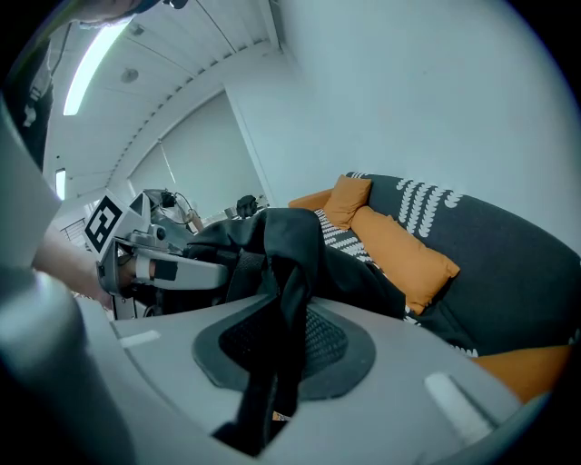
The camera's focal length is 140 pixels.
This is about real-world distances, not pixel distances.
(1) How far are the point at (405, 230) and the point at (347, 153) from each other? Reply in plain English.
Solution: Straight-line distance, the point at (405, 230) to the point at (347, 153): 902 millimeters.
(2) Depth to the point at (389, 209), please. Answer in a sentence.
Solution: From the viewpoint of this photo, the point at (389, 209) is 545 millimeters away.
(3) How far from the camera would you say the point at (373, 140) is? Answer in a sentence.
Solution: The point at (373, 140) sits 623 millimeters from the camera.
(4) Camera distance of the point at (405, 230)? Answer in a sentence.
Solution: The scene depth at the point at (405, 230) is 425 millimeters.
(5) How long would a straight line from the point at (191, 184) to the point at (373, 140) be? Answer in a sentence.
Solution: Measured in 3D, the distance from the point at (191, 184) to the point at (373, 140) is 2767 millimeters.
